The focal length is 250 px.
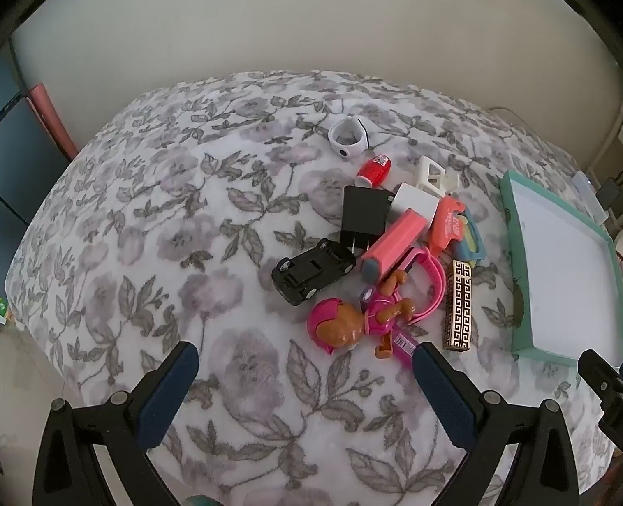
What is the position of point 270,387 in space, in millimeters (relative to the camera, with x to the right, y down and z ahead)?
(-31, 103, 173)

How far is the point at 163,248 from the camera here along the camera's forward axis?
243 mm

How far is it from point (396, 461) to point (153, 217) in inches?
14.11

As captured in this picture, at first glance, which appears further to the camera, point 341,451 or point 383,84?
point 383,84

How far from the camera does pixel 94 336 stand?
193 mm

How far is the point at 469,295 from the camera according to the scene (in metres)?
0.188

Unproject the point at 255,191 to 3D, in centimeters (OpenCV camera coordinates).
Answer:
(-6.2, -7.0, 27.5)

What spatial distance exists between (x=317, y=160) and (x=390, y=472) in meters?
0.329

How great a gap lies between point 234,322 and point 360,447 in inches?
5.73

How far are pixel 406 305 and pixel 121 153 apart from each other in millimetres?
541

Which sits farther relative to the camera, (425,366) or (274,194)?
(274,194)

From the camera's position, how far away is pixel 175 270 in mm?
229

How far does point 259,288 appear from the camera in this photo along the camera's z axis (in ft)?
0.708

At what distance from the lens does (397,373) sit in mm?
175

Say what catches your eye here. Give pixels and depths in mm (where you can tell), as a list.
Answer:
- black-and-gold patterned box (458, 304): 185 mm
- white ring-shaped gadget (348, 137)
- black toy car (313, 271): 192 mm
- pink bar-shaped case (392, 244): 186 mm
- black plug (365, 218): 216 mm
- pink wristband (429, 285): 210 mm

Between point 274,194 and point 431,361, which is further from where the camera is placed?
point 274,194

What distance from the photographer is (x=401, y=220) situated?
199 mm

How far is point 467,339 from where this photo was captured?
0.557ft
